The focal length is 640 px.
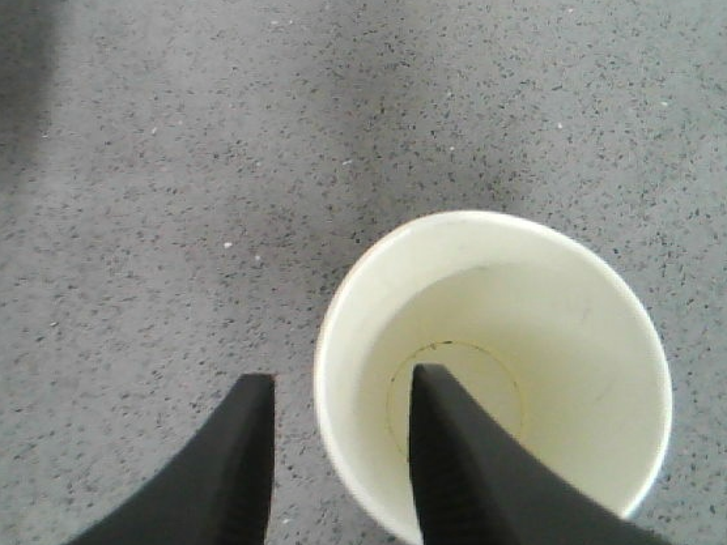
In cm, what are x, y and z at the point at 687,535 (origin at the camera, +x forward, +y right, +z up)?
(27.0, 12.9, -10.5)

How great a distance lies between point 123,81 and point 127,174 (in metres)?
0.06

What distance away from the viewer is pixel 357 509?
277 millimetres

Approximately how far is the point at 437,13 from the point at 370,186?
0.11 metres

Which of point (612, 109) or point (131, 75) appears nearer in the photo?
point (612, 109)

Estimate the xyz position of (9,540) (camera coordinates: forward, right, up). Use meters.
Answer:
(0.283, -0.154, -0.117)

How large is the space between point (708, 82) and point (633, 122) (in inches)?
1.71

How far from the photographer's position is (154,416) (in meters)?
0.30

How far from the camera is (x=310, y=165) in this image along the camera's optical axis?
0.33m

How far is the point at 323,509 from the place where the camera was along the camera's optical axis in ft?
0.93

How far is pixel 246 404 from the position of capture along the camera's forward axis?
0.10 m

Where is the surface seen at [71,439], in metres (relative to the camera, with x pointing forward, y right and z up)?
(0.296, -0.134, -0.076)

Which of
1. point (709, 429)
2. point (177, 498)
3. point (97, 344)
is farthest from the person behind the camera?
point (97, 344)

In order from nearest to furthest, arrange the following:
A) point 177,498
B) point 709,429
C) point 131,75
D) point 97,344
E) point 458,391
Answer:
point 177,498 < point 458,391 < point 709,429 < point 97,344 < point 131,75

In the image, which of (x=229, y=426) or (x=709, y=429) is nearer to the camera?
(x=229, y=426)

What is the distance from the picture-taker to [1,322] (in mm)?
313

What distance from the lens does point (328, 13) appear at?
1.176ft

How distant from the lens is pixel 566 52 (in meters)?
0.34

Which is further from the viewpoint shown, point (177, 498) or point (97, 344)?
point (97, 344)

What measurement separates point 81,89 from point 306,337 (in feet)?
0.63

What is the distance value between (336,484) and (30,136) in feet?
0.81

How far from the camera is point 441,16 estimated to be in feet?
1.15

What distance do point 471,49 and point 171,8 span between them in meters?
0.17
